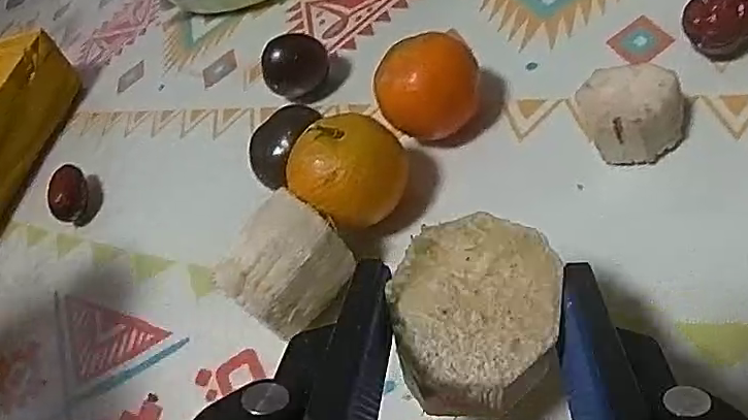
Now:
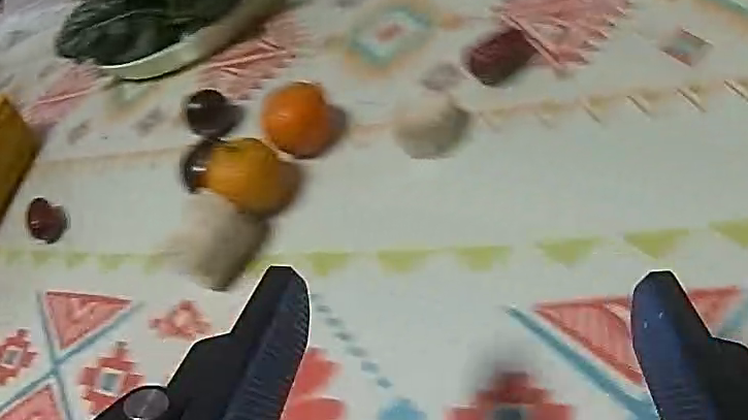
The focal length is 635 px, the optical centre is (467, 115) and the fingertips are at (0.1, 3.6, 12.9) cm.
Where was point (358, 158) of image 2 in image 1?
[521, 152]
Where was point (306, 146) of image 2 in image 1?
[441, 126]
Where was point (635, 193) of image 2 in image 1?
out of view
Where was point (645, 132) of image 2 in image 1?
out of view
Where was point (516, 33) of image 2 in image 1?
out of view
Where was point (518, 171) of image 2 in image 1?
out of view
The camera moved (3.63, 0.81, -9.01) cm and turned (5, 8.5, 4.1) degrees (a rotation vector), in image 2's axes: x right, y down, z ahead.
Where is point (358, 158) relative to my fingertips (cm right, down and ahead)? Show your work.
Match in image 1: (521, 152)
Lens distortion: small
Without the rotation = (521, 152) rotated by (-5, -8.5, -4.1) degrees = (431, 207)
Disparity in x = 431 - 358 = 73 px
Pixels from centre = 431 - 467 = -36 px
Depth = (focal length * move right - pixels from centre * move ahead) / disparity = (635 * 3.63 - (-36) * (-9.01)) / 73 = (2305.05 - 324.36) / 73 = 1980.69 / 73 = 27.1 cm
Right of the camera = (x - centre x) * depth / focal length = (358 - 467) * 27.1 / 635 = -4.7 cm
Down from the camera = (y - centre y) * depth / focal length = (158 - 115) * 27.1 / 635 = 1.8 cm
Offset = (right, down, depth) - fingertips = (-4.7, 1.8, 27.1) - (0.1, 3.6, 12.9) = (-4.8, -1.8, 14.2) cm
Would the fingertips close on that exact spot? no
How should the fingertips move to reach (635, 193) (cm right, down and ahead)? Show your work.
Match in image 1: out of view, so can't triangulate
Depth by eye: about 22.0 cm
Right of the camera: about 6.0 cm
Down from the camera: about 2.8 cm
Offset = (right, down, depth) - fingertips = (6.0, 2.8, 22.0) - (0.1, 3.6, 12.9) = (5.9, -0.8, 9.1) cm
Would the fingertips close on that exact spot? no
